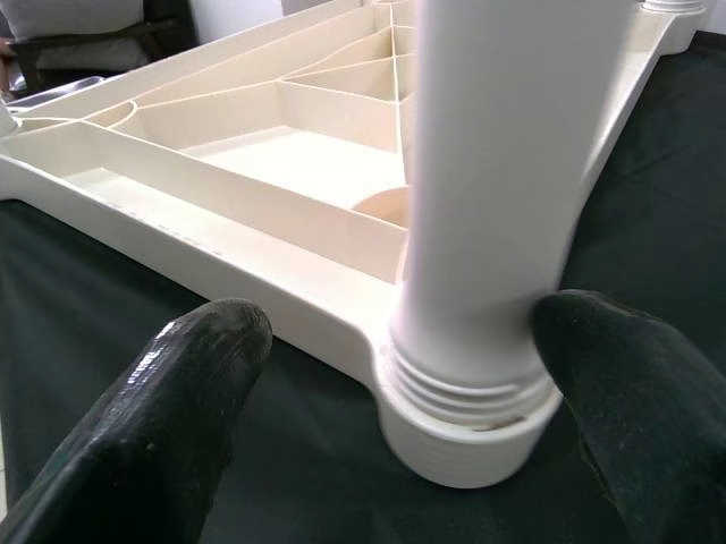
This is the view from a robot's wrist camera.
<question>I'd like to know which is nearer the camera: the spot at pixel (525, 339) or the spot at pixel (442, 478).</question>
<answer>Depth-wise, of the spot at pixel (525, 339) and the spot at pixel (442, 478), the nearer is the spot at pixel (525, 339).</answer>
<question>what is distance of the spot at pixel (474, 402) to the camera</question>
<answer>The distance between the lens and the spot at pixel (474, 402) is 4.3 inches.</answer>
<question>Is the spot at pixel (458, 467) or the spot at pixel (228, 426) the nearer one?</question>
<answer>Comparing the spot at pixel (458, 467) with the spot at pixel (228, 426), the nearer to the camera is the spot at pixel (228, 426).</answer>
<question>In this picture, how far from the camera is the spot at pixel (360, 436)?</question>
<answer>Along the camera's viewing axis, the spot at pixel (360, 436) is 5.6 inches out.</answer>
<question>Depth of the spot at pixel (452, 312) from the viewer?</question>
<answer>In camera coordinates, the spot at pixel (452, 312) has a depth of 4.0 inches.</answer>
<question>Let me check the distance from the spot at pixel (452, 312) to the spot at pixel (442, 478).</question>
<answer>The actual distance between the spot at pixel (452, 312) and the spot at pixel (442, 478) is close to 2.1 inches.</answer>
